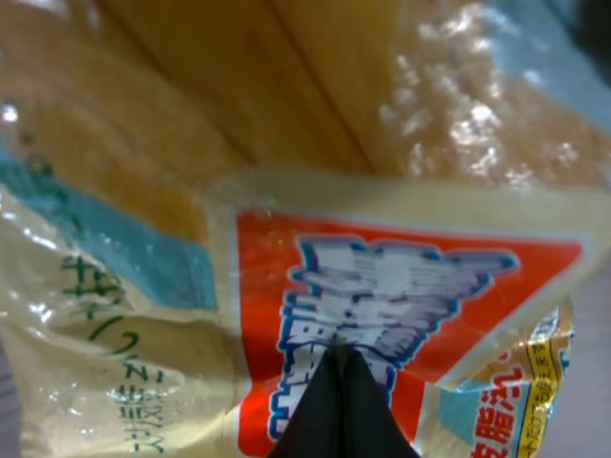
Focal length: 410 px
I need the actual distance from pixel (373, 403) to pixel (577, 440), not the on-screen one.
1) 14.5 centimeters
2) 9.4 centimeters
=> 1) 14.5 centimeters
How much more distant than pixel (345, 410) is pixel (606, 428)?
1) 25.0 centimeters
2) 14.5 centimeters
3) 8.4 centimeters
=> 3) 8.4 centimeters
Depth of pixel (554, 423) from the viewer?
1) 9.6 centimeters
2) 14.9 centimeters
3) 36.2 centimeters
4) 23.3 centimeters
=> 2) 14.9 centimeters
How far does pixel (601, 299) lie from the point of view of this shot?
1) 23.5 centimeters
2) 11.7 centimeters
=> 2) 11.7 centimeters
Order pixel (373, 403) and pixel (577, 440) by distance to the camera: which is closest?
1) pixel (373, 403)
2) pixel (577, 440)
=> 1) pixel (373, 403)
